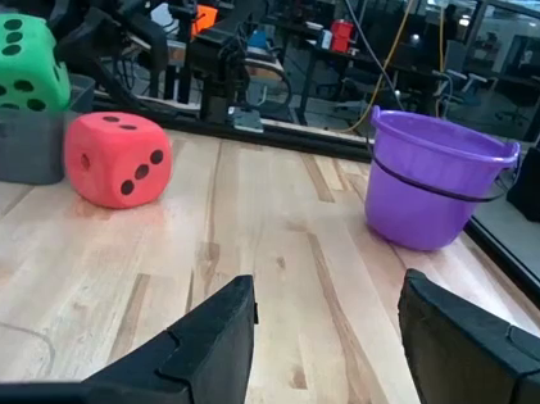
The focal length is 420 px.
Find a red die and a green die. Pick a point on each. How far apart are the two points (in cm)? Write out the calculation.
Red die: pixel (118, 146), depth ≈ 40.2 cm
Green die: pixel (12, 77), depth ≈ 39.1 cm
Difference in the image plane ≈ 11.6 cm
Depth difference = 40.2 − 39.1 = 1.1 cm
Straight-line distance = √(difference in the image plane² + depth difference²) = √(11.6² + 1.1²) = 11.7 cm
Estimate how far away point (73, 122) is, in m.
0.416
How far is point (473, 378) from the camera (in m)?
0.069
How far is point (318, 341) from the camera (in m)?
0.327
